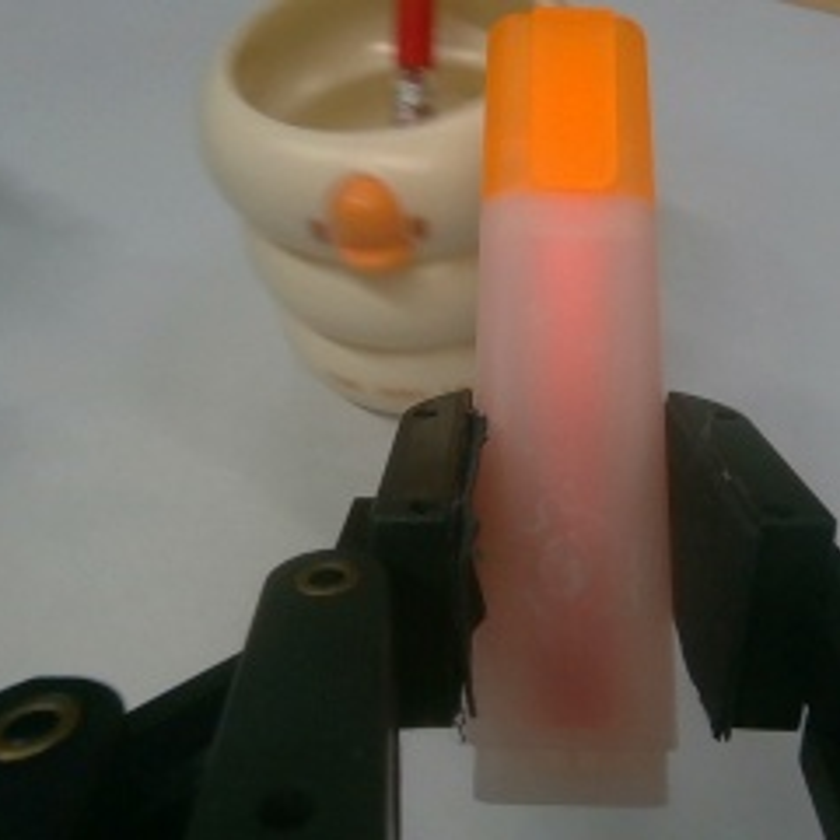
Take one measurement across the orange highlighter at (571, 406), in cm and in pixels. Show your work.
Actual size ~ 2.0 cm
Edges: (481, 406), (659, 406)
Apparent size = 659 - 481 = 178 px
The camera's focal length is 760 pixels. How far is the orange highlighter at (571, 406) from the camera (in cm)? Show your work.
Depth = focal length * actual size / apparent size = 760 * 2.0 / 178 = 8.5 cm
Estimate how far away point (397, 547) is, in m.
0.073
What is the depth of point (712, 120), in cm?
31.2
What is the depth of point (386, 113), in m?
0.237
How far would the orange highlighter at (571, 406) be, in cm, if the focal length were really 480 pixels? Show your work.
Depth = focal length * actual size / apparent size = 480 * 2.0 / 178 = 5.4 cm
